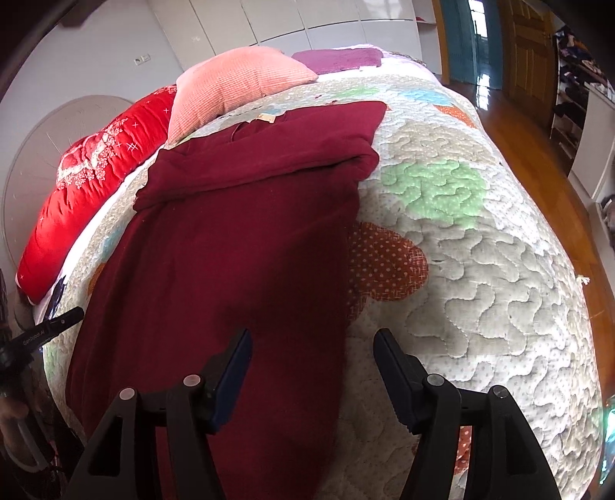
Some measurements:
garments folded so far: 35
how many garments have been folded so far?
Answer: 35 garments have been folded so far.
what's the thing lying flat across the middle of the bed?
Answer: it's a dark red piece of clothing spread out on the quilt.
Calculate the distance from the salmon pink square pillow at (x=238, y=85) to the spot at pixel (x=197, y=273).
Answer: 52.9 centimeters
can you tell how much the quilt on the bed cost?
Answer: no, i can't tell the quilt's price from a photo.
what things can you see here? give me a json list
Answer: ["bed", "patterned quilt", "dark red garment", "pillows", "gripper jaws", "wooden floor", "door", "shelves"]
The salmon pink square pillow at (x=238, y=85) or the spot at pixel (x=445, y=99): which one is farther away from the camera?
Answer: the salmon pink square pillow at (x=238, y=85)
